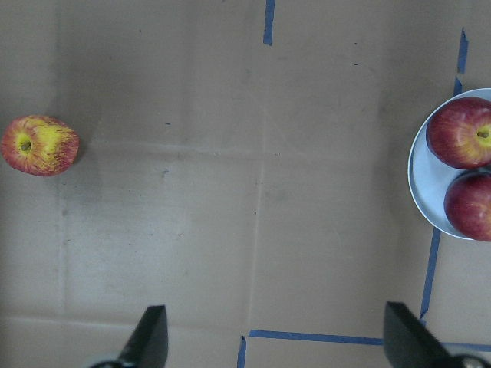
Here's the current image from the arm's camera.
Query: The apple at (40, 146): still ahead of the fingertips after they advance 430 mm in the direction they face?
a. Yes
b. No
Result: b.
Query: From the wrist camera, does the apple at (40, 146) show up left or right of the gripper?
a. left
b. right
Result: a.
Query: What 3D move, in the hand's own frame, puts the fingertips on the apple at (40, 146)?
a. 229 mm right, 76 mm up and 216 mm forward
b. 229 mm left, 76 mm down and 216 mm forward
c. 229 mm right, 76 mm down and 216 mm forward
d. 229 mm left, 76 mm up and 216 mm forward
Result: d.
